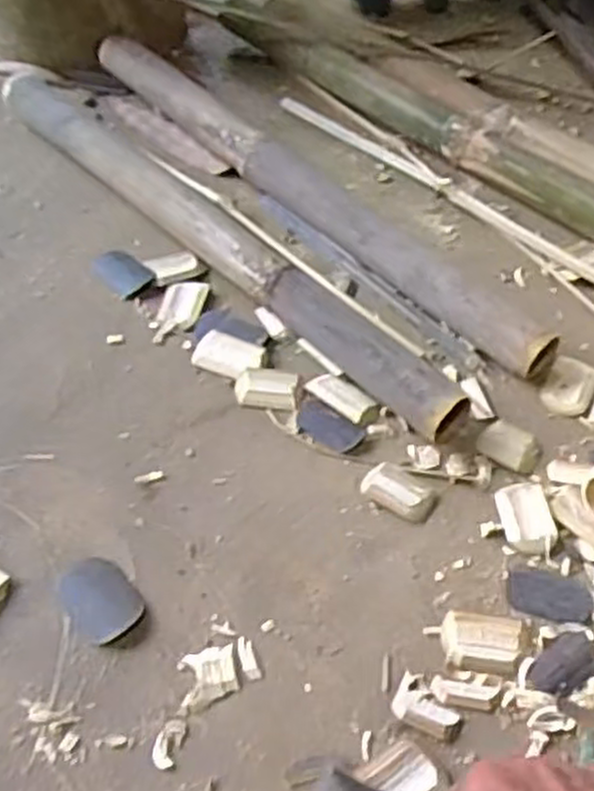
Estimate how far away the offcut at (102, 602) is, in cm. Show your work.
Opposite edges: (71, 565), (127, 633)
Physical span ≈ 6.7 cm
Span in pixels = sqrt((127 - 71)^2 + (633 - 565)^2) = 88 px
Focal length ≈ 790 px
Depth = focal length * physical span / span in pixels = 790 * 6.7 / 88 = 60.1 cm
